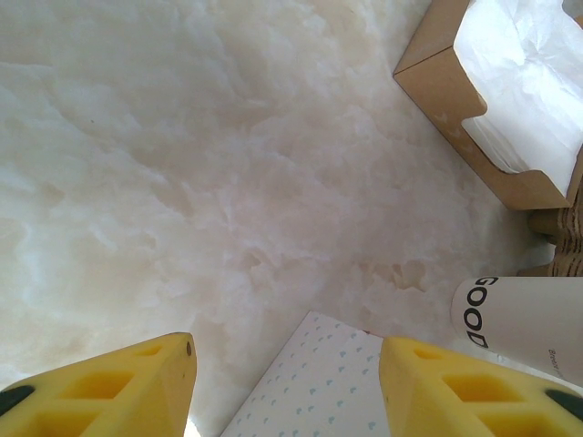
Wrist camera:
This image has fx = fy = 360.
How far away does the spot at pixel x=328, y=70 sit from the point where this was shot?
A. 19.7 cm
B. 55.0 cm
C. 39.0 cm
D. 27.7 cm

D

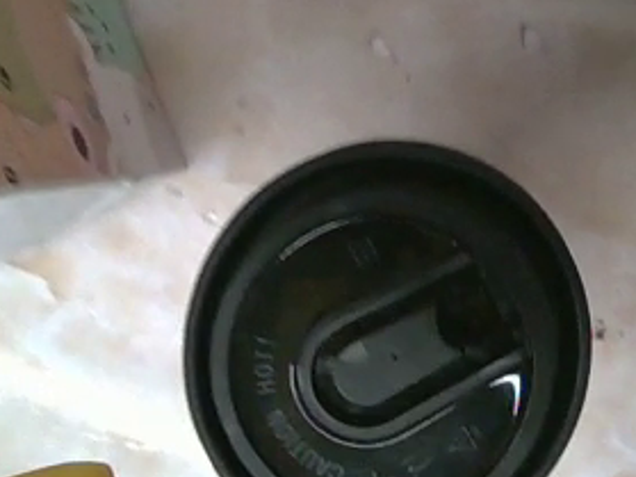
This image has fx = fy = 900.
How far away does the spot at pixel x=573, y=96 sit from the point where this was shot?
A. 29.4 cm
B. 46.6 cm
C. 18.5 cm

A

